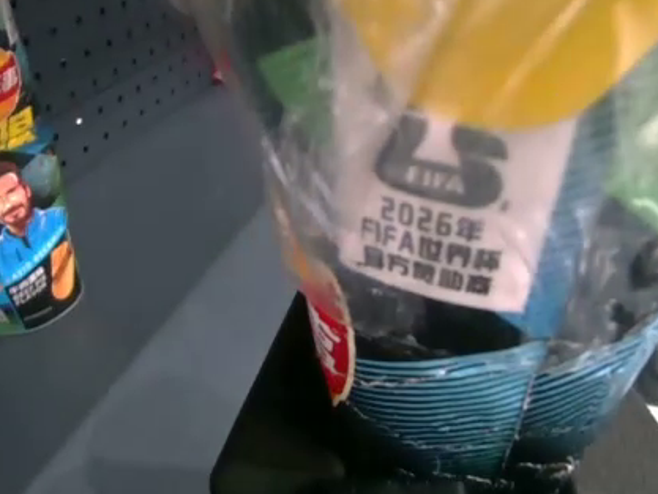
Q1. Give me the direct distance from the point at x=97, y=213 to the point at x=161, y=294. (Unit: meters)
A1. 0.106 meters

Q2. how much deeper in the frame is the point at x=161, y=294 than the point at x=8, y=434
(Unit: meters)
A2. 0.089 meters

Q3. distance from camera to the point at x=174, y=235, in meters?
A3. 0.424 meters

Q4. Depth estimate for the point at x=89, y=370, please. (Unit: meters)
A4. 0.322 meters

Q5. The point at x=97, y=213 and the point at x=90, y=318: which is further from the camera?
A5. the point at x=97, y=213

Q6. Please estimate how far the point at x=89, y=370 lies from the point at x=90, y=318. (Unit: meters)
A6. 0.042 meters

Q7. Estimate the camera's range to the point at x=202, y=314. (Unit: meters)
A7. 0.366 meters

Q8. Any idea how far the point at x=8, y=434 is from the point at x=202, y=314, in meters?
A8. 0.126 meters

